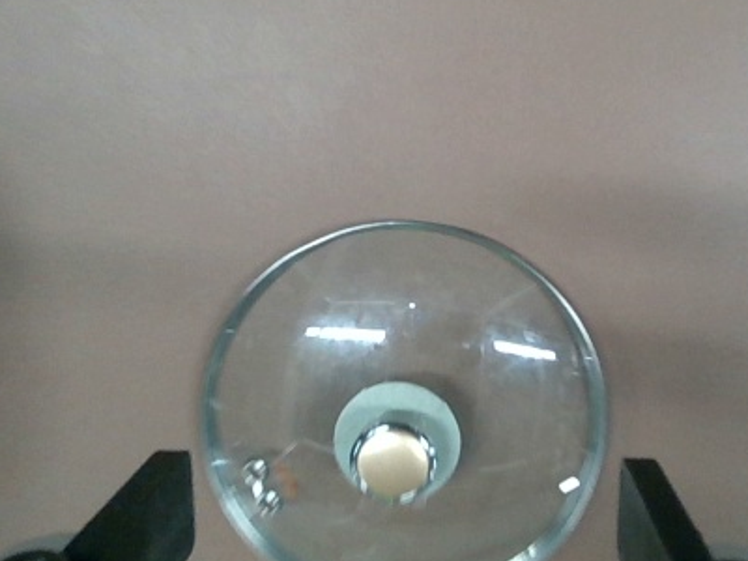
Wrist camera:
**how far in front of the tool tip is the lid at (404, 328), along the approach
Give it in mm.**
around 248 mm

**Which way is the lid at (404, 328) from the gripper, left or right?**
left

